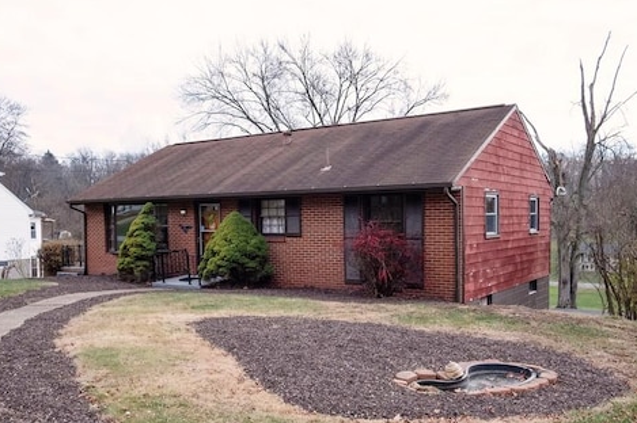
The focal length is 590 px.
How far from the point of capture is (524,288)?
55.1ft

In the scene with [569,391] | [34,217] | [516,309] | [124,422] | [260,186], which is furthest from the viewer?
[34,217]

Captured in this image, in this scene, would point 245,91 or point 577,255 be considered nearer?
point 577,255

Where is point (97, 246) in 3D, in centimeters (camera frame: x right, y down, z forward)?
(-702, 109, 1832)

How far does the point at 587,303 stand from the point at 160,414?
1176 inches

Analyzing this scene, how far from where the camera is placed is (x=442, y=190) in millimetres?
12500

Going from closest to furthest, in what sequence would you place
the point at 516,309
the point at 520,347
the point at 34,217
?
the point at 520,347
the point at 516,309
the point at 34,217

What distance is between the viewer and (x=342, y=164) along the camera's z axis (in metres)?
14.8

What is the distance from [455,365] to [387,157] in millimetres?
8664

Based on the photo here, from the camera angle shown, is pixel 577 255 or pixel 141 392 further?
pixel 577 255

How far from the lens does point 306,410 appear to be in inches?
194

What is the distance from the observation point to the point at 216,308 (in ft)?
34.4

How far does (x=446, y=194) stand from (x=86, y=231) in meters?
11.9

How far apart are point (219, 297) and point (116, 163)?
44784 millimetres

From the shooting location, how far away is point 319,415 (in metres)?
4.79

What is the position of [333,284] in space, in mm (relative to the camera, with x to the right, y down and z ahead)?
(346, 1727, 13988)

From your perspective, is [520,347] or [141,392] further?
[520,347]

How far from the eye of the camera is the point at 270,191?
1433 cm

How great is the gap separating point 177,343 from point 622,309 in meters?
10.8

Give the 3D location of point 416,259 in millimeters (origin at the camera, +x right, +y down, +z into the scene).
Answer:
(2085, 1038, 12749)

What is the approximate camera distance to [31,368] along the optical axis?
6.09 m

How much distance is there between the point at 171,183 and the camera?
17.1 m

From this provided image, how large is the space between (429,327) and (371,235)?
140 inches
